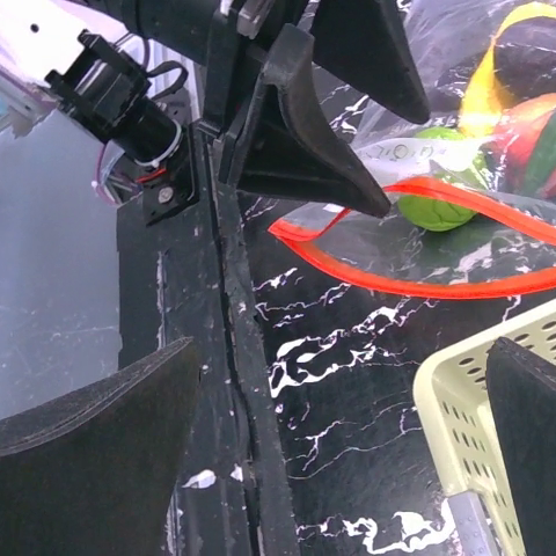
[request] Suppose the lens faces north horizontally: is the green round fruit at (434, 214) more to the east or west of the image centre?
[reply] east
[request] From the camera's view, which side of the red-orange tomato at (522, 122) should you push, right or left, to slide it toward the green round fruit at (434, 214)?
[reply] right
